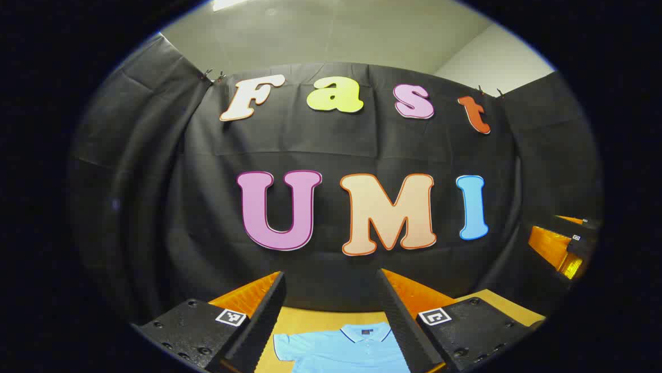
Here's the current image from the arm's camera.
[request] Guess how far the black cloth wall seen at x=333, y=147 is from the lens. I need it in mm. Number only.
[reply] 598
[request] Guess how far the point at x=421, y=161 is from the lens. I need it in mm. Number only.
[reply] 589
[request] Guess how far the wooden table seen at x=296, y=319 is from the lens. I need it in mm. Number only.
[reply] 482
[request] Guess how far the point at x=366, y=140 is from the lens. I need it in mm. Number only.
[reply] 615
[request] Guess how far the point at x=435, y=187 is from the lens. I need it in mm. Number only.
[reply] 569
